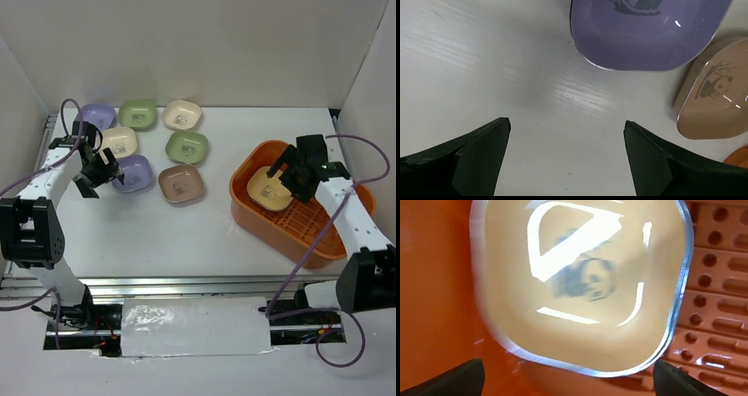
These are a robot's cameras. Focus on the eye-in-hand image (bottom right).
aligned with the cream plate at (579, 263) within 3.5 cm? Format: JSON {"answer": true}
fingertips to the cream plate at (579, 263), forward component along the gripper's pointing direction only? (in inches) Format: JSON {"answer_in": 4.0}
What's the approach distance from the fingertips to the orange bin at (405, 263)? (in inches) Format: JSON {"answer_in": 2.6}
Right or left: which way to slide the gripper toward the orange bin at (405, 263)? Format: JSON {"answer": "left"}
